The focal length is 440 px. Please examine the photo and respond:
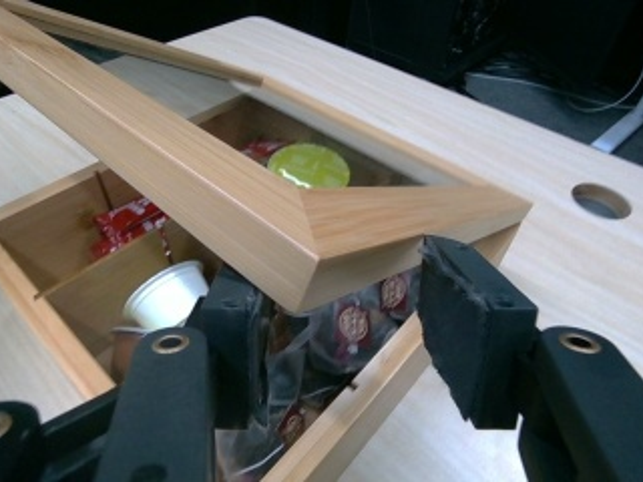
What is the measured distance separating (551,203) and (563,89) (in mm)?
1812

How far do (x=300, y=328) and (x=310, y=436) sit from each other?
7.7cm

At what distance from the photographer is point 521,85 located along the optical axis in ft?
6.35

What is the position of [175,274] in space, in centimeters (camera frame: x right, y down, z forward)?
(-8.1, 1.8, 24.1)

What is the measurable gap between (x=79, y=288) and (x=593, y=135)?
6.257 ft

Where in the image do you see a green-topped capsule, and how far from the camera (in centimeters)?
(312, 163), 29.0 centimeters

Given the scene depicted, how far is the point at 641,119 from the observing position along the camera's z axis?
169.8cm

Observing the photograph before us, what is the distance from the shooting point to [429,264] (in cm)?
8.9

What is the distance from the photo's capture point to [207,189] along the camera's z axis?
0.08 metres

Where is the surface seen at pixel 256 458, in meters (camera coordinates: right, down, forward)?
(-0.029, 0.097, 0.194)

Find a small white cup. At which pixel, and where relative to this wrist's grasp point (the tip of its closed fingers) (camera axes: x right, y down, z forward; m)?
(165, 296), offset (-0.090, 0.024, 0.123)

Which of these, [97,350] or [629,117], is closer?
[97,350]

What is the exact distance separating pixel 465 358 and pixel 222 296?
0.04 m

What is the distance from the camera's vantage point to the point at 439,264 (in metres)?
0.09

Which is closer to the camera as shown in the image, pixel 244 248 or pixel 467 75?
pixel 244 248

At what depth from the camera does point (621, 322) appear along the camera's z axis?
30.6cm

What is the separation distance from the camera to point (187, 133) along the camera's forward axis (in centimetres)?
10.3

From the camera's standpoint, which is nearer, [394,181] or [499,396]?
[499,396]

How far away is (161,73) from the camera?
25.1cm
